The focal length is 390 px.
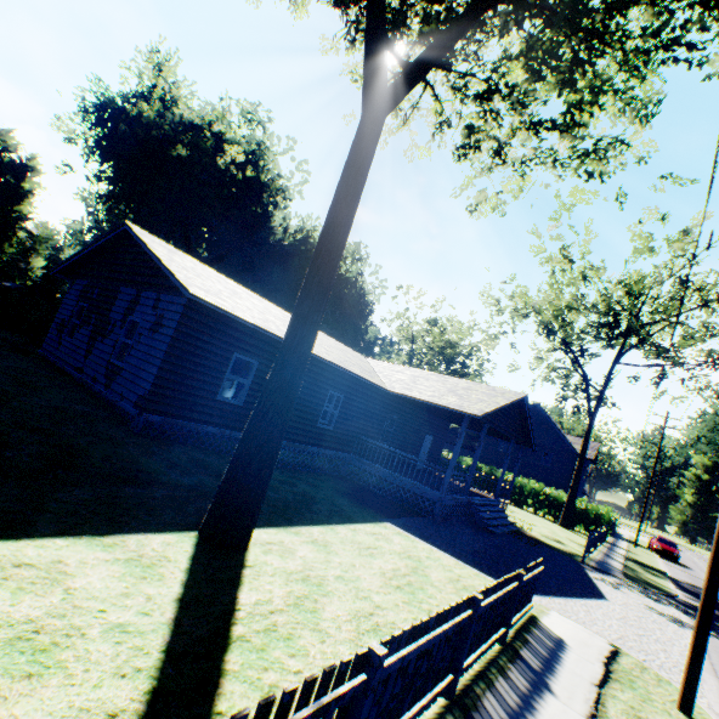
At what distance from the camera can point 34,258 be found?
6688 centimetres

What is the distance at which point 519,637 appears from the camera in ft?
23.2

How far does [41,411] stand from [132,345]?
3445 millimetres

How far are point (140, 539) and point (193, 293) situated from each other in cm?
595

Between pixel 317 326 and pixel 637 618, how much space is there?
1252 centimetres

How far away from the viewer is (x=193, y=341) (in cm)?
1150

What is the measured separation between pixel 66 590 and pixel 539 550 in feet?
57.6

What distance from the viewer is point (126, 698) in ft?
11.0

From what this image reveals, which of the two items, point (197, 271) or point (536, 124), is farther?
point (197, 271)

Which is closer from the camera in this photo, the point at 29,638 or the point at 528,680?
the point at 29,638

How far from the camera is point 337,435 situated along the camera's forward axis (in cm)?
1742

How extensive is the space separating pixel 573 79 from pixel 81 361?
1678 centimetres

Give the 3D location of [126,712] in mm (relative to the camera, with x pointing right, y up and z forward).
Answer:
(-1958, -2974, 3235)

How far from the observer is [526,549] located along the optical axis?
627 inches

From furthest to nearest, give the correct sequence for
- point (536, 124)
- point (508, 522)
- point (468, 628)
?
point (508, 522), point (536, 124), point (468, 628)

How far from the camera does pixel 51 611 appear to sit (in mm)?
4051

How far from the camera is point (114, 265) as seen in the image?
49.5ft

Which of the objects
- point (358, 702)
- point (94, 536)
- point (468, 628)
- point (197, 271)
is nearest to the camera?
point (358, 702)

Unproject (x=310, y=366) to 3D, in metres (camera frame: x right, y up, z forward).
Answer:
(-1.94, -0.27, 15.35)

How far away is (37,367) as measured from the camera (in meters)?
13.6

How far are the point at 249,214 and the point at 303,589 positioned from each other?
42349mm

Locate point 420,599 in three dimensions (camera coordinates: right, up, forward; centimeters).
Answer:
(120, -469, 749)

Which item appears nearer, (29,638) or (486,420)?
(29,638)
